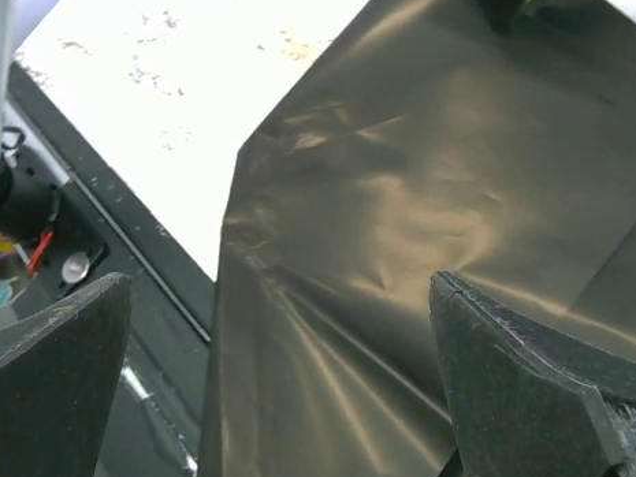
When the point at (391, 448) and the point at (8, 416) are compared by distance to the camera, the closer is the point at (8, 416).
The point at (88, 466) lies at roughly 12 cm from the camera.
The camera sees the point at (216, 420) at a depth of 39 cm.
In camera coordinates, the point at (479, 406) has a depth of 11 cm.
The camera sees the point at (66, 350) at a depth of 11 cm.
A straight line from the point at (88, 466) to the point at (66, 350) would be 3 cm long.
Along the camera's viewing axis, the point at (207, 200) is 47 cm out.
